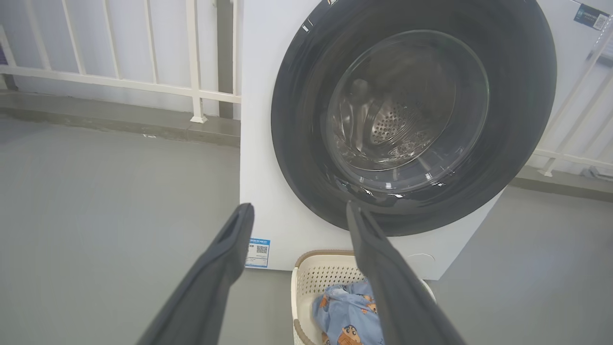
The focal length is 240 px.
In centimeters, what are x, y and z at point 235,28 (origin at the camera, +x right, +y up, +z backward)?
(-27.6, 56.0, -94.0)

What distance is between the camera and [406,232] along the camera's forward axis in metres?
0.509

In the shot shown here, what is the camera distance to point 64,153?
3.006 ft

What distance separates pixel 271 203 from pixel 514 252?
3.110 feet

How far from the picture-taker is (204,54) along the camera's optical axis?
1.022 meters

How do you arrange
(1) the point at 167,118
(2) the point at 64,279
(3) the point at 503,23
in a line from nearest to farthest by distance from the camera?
(3) the point at 503,23, (2) the point at 64,279, (1) the point at 167,118

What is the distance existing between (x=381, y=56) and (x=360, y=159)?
199 millimetres

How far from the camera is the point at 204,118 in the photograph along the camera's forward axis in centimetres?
120.2

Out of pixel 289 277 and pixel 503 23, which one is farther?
pixel 289 277

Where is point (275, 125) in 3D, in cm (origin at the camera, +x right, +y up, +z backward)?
(-5.0, 7.2, -39.8)

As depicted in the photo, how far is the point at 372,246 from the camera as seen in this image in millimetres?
78

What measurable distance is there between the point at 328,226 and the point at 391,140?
0.233m

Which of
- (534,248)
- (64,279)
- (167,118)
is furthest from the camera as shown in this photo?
(167,118)

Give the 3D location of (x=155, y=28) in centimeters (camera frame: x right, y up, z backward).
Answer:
(-61.4, 57.7, -96.3)

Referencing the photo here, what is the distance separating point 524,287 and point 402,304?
989mm

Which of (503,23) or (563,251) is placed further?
(563,251)

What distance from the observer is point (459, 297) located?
65.5 centimetres

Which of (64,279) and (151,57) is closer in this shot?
(64,279)

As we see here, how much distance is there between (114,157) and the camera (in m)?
0.952

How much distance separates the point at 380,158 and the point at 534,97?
270mm

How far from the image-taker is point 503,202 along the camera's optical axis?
117.0cm

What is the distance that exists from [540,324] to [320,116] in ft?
2.699

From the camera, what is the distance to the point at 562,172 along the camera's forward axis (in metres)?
1.362
